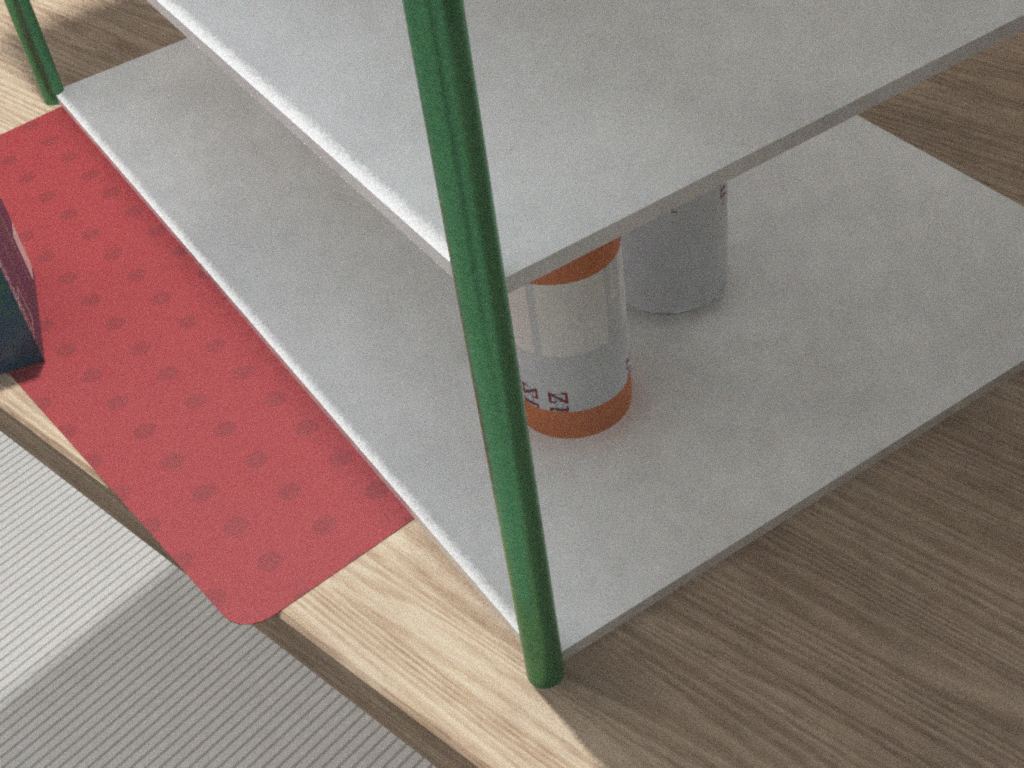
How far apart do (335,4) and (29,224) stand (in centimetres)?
30.3

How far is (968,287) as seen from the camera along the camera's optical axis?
581 millimetres

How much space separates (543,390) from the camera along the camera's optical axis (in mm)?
527

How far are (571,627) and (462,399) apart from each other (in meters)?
0.128

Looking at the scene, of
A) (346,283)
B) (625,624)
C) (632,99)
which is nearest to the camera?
(632,99)

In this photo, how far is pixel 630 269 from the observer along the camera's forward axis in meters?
0.576

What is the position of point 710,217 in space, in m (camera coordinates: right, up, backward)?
(0.082, 0.069, -0.558)

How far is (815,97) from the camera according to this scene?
401 mm

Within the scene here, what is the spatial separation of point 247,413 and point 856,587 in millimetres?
264

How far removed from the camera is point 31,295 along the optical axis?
646mm

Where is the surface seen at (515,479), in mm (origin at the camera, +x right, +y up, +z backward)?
(1, -28, -393)

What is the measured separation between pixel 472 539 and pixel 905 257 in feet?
0.785

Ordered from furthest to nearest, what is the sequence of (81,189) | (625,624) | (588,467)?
(81,189), (588,467), (625,624)

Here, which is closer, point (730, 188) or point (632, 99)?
point (632, 99)

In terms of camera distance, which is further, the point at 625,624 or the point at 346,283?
the point at 346,283

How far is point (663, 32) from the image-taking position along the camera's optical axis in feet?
1.440

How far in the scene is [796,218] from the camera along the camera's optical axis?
63.0cm

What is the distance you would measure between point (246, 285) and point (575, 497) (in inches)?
8.39

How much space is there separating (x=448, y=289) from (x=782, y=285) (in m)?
0.150

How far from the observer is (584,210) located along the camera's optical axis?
37.3 centimetres

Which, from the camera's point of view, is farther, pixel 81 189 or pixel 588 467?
pixel 81 189

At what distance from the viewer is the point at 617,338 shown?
0.520 m

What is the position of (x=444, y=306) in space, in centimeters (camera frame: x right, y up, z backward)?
(-3.1, 3.5, -61.3)
